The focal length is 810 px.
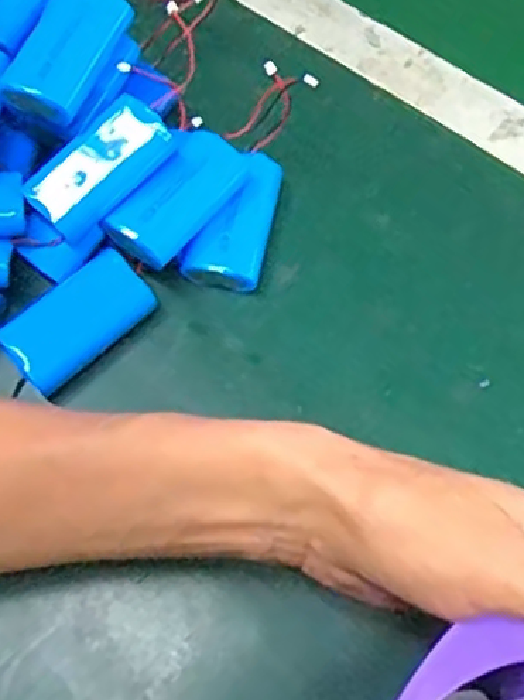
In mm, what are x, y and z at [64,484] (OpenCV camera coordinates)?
(-66, 44, 277)

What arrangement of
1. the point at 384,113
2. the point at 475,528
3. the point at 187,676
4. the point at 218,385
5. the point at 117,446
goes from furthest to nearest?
1. the point at 384,113
2. the point at 218,385
3. the point at 187,676
4. the point at 117,446
5. the point at 475,528

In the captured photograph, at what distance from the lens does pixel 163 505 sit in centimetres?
27.7

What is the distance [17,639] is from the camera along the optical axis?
329 mm

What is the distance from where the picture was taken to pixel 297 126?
0.414 meters

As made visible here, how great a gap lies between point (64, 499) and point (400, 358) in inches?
6.68

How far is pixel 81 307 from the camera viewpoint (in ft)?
1.180

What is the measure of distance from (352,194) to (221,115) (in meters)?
0.082

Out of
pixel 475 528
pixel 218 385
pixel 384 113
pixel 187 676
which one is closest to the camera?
pixel 475 528

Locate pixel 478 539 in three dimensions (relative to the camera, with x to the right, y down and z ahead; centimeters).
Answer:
(6.1, 5.3, 23.7)

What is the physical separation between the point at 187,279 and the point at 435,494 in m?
0.172

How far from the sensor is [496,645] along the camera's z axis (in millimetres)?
244

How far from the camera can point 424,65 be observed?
43.8cm

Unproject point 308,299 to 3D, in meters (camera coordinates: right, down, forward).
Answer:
(0.022, -0.025, 0.387)

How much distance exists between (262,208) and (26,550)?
0.185 metres

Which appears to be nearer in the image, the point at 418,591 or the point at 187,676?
the point at 418,591

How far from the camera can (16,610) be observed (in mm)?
334

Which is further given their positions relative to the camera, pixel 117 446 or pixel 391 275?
pixel 391 275

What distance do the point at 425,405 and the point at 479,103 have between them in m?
0.174

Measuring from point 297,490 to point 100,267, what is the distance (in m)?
0.156

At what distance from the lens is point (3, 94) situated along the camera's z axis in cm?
33.6

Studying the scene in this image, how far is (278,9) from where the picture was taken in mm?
450

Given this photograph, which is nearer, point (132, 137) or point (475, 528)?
point (475, 528)
